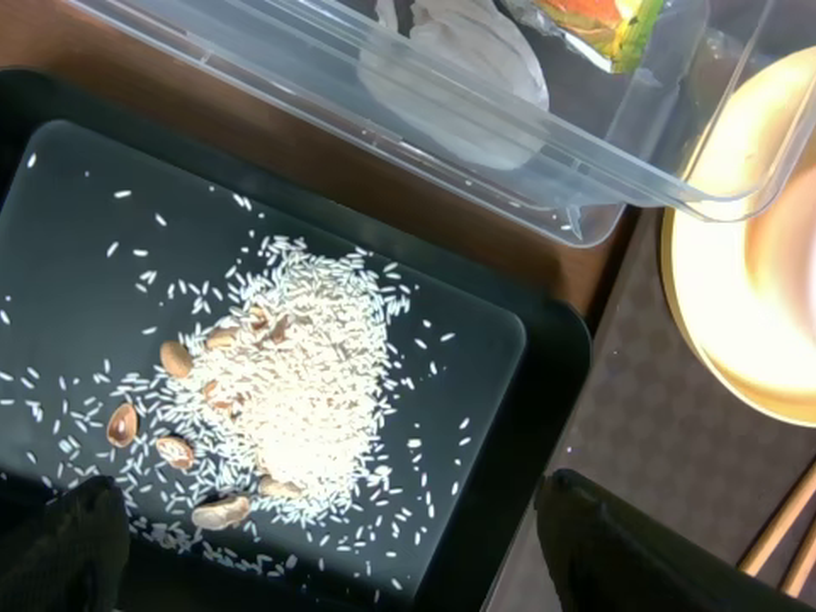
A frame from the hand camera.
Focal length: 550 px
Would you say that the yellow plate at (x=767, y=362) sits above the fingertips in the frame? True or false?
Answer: true
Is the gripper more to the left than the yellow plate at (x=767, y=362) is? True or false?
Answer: true
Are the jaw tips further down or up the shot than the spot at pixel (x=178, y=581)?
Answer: up
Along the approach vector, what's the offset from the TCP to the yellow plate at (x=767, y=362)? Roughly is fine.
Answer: 7 in
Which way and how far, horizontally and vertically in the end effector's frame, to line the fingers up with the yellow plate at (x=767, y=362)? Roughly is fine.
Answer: right by 9 in, down by 3 in
